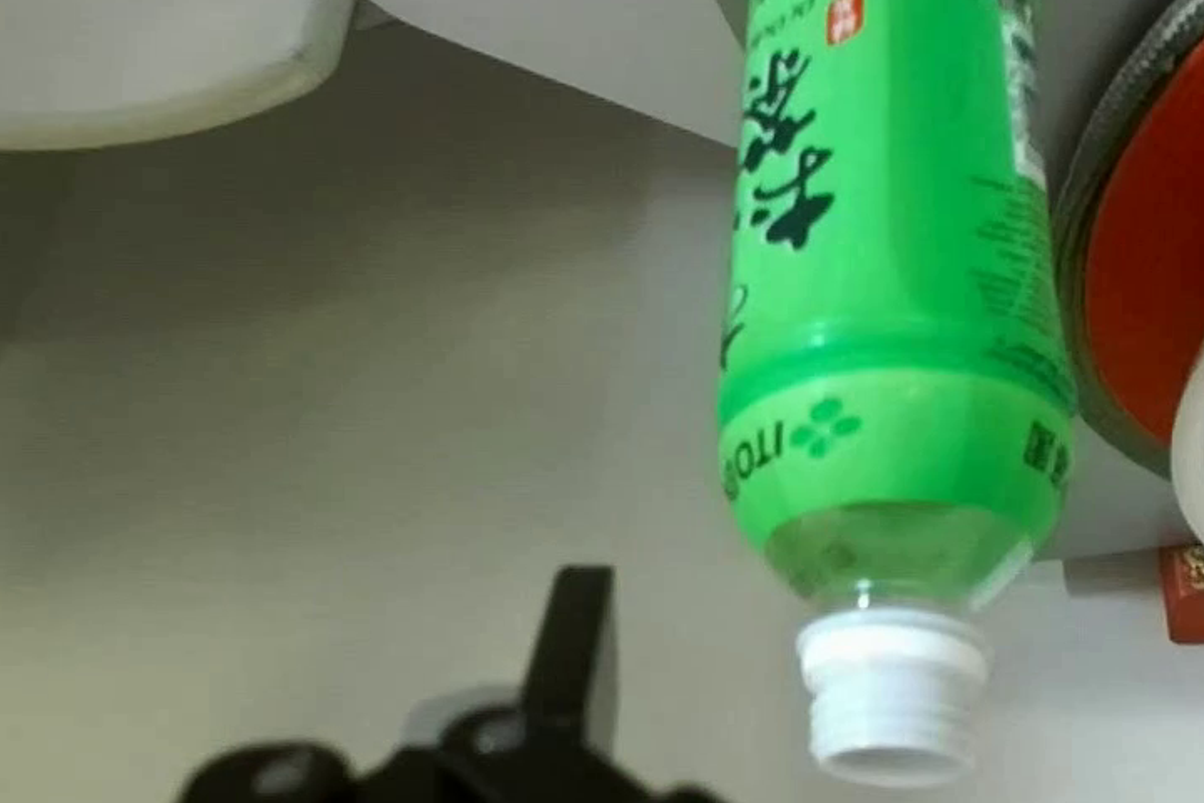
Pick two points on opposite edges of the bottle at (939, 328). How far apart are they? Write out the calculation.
Physical size ≈ 6.1 cm
Opposite edges: (724, 328), (1062, 328)
Apparent size = 1062 − 724 = 338 px
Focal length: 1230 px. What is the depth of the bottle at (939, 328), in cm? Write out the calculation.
Depth = focal length × physical size / apparent size = 1230 × 6.1 / 338 = 22.2 cm
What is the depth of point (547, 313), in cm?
89.4
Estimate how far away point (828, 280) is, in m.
0.213
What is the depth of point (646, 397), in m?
0.830
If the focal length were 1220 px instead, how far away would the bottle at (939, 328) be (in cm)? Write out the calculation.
Depth = focal length × physical size / apparent size = 1220 × 6.1 / 338 = 22.0 cm
